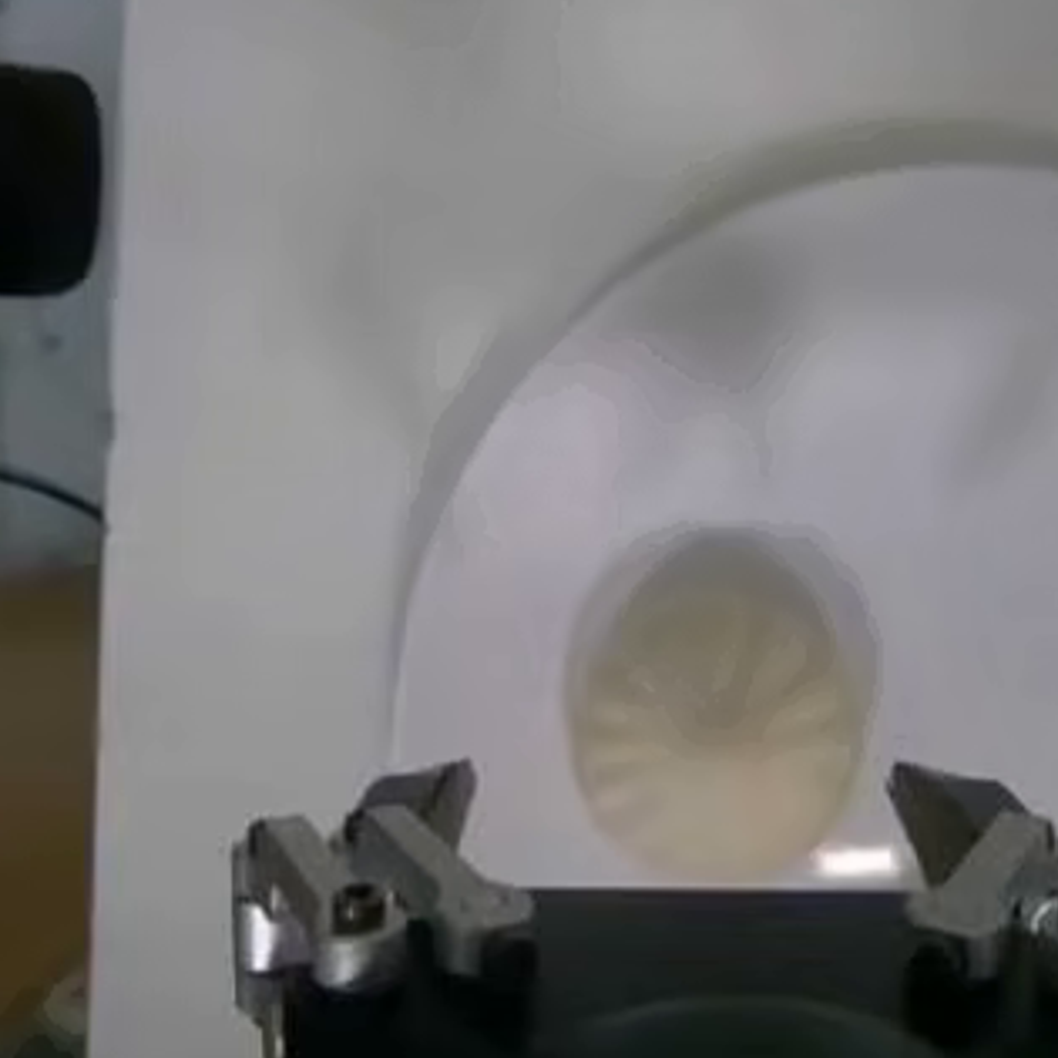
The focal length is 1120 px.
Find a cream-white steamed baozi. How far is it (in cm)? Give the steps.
Position in the image: (723, 693)
Edge pixels: (605, 833), (831, 608)
Span in pixels = √((831 − 605)² + (833 − 608)²) = 319 px
Real span ≈ 9.1 cm
Distance from the camera = focal length × real span / span in pixels = 1120 × 9.1 / 319 = 31.9 cm
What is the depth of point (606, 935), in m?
0.155
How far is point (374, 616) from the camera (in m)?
0.328
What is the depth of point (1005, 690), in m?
0.325
